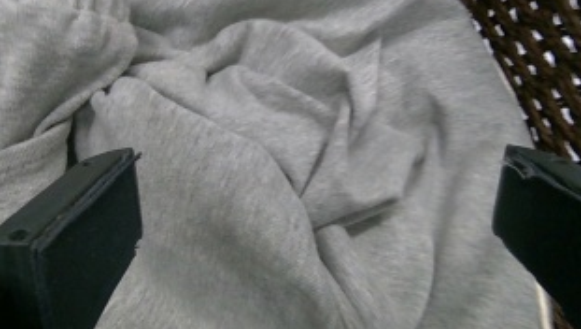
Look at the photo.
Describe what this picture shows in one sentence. A crumpled heather-grey cloth lies between two black gripper fingers, with a dark brown woven surface visible at the upper right.
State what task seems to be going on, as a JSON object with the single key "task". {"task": "reaching toward a piece of cloth with an open gripper, possibly to pick it up"}
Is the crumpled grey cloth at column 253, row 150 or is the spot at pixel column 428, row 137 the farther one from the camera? the spot at pixel column 428, row 137
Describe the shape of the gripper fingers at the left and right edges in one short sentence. They are blocky, with flat faces and angular edges.
